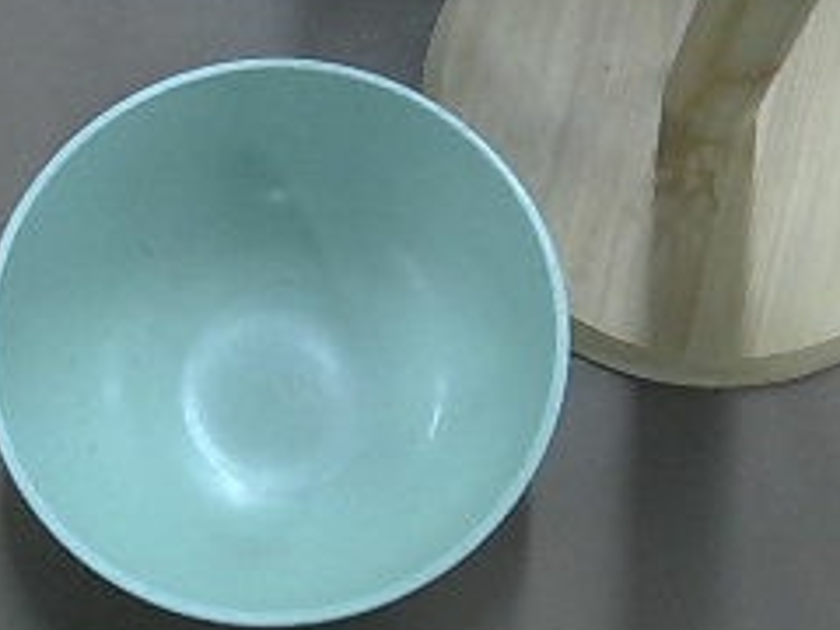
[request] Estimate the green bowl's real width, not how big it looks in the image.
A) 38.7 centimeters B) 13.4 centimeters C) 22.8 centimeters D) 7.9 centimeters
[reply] B) 13.4 centimeters
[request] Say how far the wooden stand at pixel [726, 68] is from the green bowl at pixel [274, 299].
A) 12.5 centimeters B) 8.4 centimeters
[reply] A) 12.5 centimeters
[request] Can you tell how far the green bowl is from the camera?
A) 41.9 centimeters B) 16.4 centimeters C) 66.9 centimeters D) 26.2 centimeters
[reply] A) 41.9 centimeters
